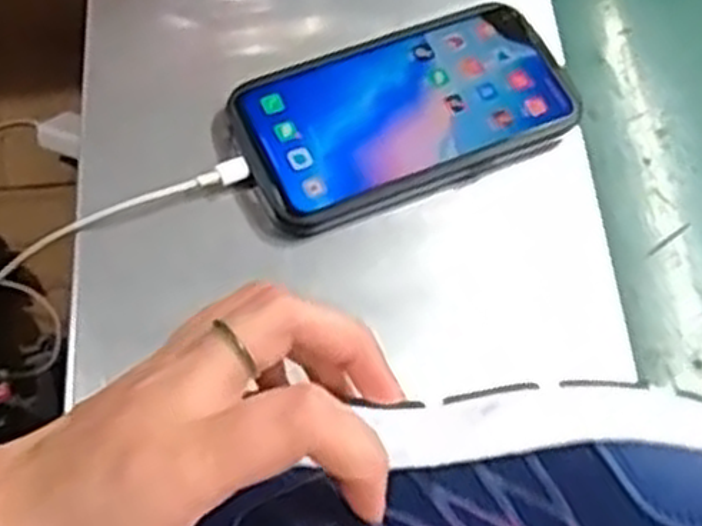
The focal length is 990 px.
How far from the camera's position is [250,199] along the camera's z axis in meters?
0.465

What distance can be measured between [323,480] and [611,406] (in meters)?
0.085

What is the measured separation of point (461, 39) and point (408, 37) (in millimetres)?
26

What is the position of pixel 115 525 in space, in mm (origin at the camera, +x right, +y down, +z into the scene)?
(-62, 67, 263)

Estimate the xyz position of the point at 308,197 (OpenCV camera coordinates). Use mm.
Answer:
(-20, -30, 446)

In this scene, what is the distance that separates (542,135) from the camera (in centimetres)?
48.1

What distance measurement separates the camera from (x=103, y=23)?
482mm

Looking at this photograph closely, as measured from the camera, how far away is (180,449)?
26.3 centimetres

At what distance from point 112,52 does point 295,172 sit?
0.123 meters

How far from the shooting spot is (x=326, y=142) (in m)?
0.452

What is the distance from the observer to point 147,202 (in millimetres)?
437

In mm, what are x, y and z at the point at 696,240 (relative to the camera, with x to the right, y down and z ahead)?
(168, -13, 505)

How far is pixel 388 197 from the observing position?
0.457 meters

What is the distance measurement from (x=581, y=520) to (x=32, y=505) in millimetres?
150

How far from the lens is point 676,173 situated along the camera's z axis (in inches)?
20.55

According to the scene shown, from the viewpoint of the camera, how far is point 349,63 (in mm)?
469

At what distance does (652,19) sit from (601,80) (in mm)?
63

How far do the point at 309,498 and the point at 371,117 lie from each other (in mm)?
209
